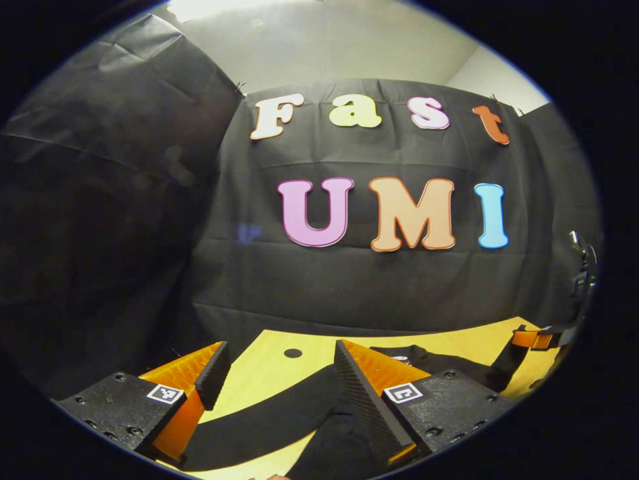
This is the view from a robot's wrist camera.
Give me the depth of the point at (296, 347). Roughly 53.1 centimetres from the viewpoint.
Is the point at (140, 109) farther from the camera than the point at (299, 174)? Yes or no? No
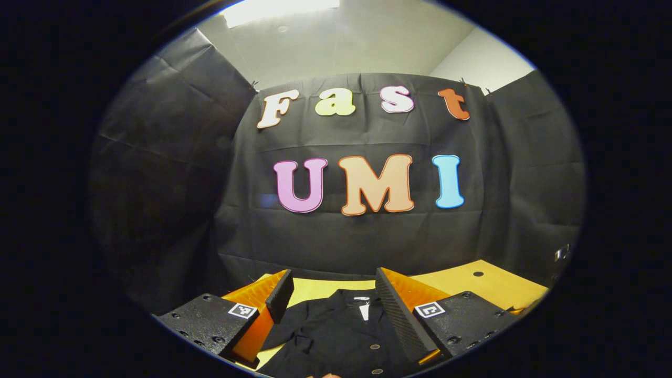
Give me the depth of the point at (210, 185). Roughly 70.1 centimetres from the viewpoint.
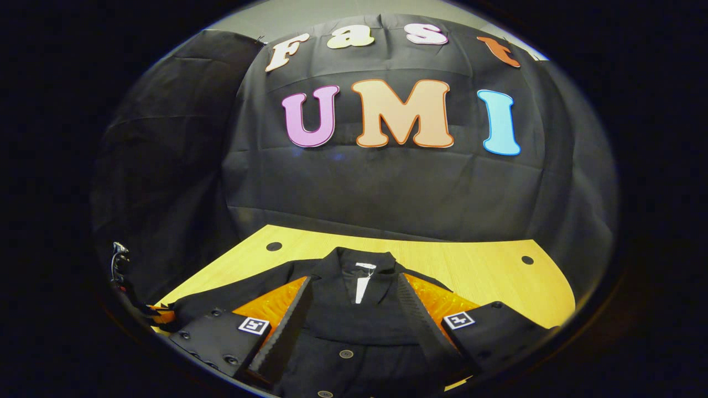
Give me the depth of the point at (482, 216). Roughly 56.4 centimetres from the viewpoint.
